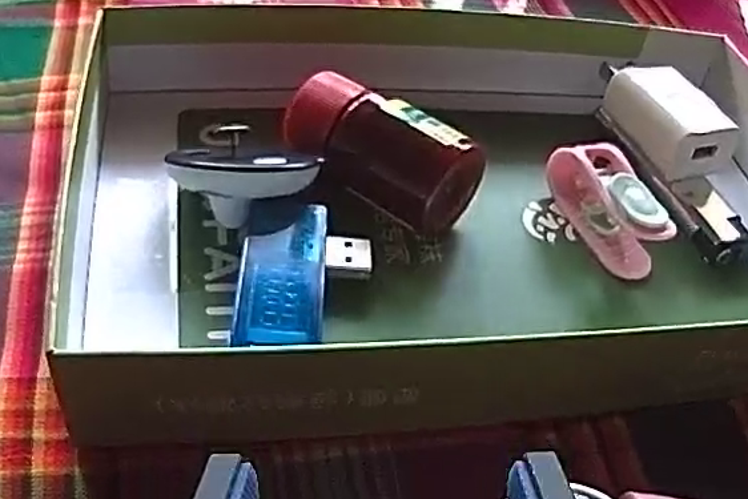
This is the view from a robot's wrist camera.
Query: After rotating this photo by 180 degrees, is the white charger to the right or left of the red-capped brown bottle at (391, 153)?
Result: left
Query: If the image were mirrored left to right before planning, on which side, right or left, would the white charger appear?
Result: left
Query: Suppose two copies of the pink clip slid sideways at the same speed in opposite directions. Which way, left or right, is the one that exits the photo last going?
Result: left
